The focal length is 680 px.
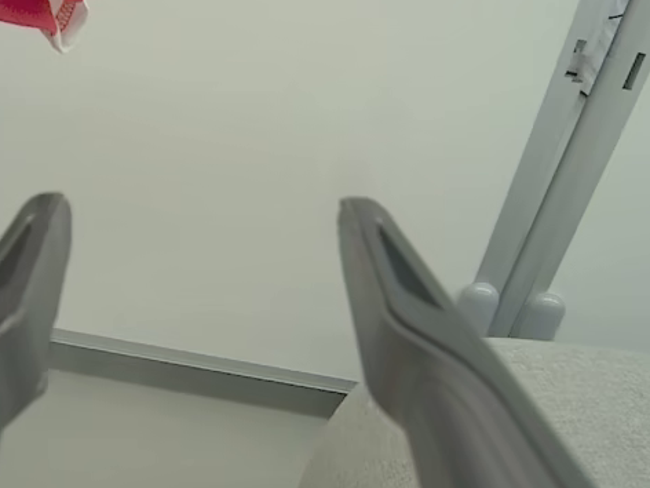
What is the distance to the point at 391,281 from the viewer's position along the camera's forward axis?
0.302ft

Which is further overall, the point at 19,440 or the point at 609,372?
the point at 19,440

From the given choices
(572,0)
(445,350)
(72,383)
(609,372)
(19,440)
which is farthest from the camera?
(72,383)

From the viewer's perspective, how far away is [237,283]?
744 mm

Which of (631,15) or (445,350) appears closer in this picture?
(445,350)

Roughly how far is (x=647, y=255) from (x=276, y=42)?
0.437 metres

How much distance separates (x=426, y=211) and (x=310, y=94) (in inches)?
6.79

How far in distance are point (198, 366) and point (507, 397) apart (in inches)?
29.39

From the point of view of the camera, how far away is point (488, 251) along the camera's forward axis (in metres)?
0.751

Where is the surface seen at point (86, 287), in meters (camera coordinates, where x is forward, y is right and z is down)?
(0.728, -0.263, 0.052)

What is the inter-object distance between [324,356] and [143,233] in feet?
0.820

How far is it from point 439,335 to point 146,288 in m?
0.686

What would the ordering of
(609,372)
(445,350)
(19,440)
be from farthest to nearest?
(19,440) > (609,372) > (445,350)

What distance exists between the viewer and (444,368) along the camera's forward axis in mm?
82

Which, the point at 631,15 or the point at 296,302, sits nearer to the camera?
the point at 631,15

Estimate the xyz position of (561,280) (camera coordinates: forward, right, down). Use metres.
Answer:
(0.774, 0.239, 0.035)

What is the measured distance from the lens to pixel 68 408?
766 mm

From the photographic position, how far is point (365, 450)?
0.433 metres

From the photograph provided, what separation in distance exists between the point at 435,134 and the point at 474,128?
0.036 meters

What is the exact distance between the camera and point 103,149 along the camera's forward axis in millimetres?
651

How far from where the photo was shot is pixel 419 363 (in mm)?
85

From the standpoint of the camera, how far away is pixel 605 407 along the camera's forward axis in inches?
16.87

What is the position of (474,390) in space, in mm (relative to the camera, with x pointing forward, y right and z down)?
(79, 15, 15)
